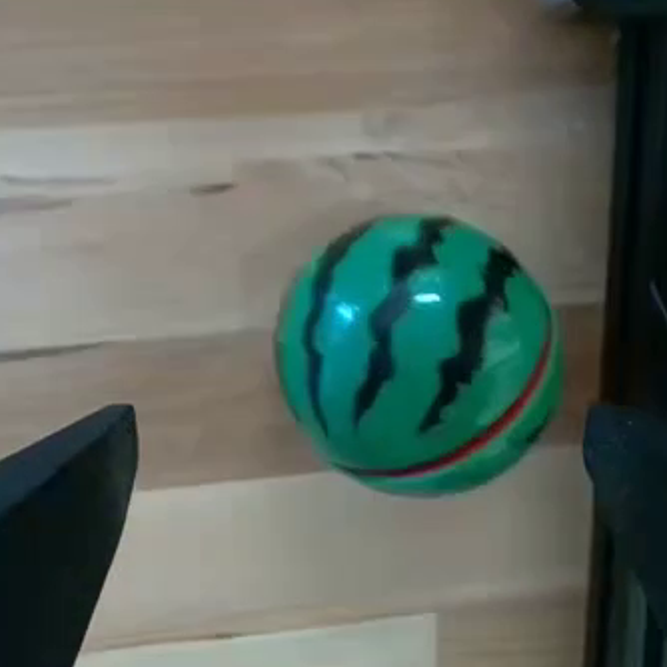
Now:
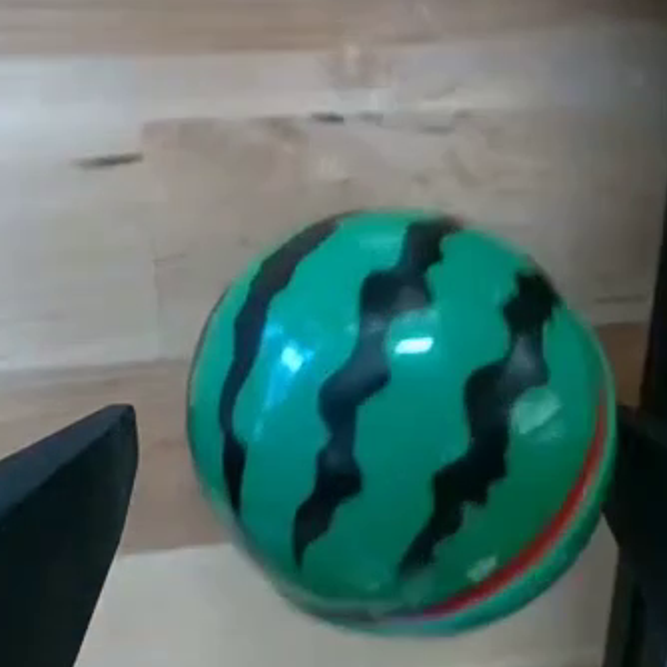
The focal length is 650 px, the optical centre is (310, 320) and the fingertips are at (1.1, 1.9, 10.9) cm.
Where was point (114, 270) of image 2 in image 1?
[213, 265]
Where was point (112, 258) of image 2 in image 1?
[212, 257]
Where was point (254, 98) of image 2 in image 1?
[312, 144]
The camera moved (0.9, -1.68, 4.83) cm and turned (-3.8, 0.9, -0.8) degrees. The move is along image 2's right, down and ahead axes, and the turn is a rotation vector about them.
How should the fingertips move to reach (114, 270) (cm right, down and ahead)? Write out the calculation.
Match in image 1: (213, 265)
Lens distortion: small
Corrected for the turn = (213, 265) rotated by (3.8, -0.9, 0.8) degrees = (203, 220)
Parallax in x = 203 - 114 = 89 px
Pixels from centre = 203 - 310 = -107 px
Depth = (focal length * move right - pixels from centre * move ahead) / parallax = (650 * 0.9 - (-107) * 4.83) / 89 = (585 - (-516.81)) / 89 = 1101.81 / 89 = 12.4 cm
Right of the camera = (x - centre x) * depth / focal length = (114 - 310) * 12.4 / 650 = -3.7 cm
Down from the camera = (y - centre y) * depth / focal length = (270 - 320) * 12.4 / 650 = -1.0 cm
Offset = (right, down, depth) - fingertips = (-3.7, -1.0, 12.4) - (1.1, 1.9, 10.9) = (-4.8, -2.9, 1.5) cm
Between the fingers? no
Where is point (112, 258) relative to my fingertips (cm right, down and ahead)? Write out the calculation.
Match in image 1: (212, 257)
Lens distortion: small
Corrected for the turn = (212, 257) rotated by (3.8, -0.9, 0.8) degrees = (202, 211)
Parallax in x = 202 - 112 = 90 px
Pixels from centre = 202 - 310 = -108 px
Depth = (focal length * move right - pixels from centre * move ahead) / parallax = (650 * 0.9 - (-108) * 4.83) / 90 = (585 - (-521.64)) / 90 = 1106.64 / 90 = 12.3 cm
Right of the camera = (x - centre x) * depth / focal length = (112 - 310) * 12.3 / 650 = -3.7 cm
Down from the camera = (y - centre y) * depth / focal length = (258 - 320) * 12.3 / 650 = -1.2 cm
Offset = (right, down, depth) - fingertips = (-3.7, -1.2, 12.3) - (1.1, 1.9, 10.9) = (-4.8, -3.1, 1.4) cm
Between the fingers? no
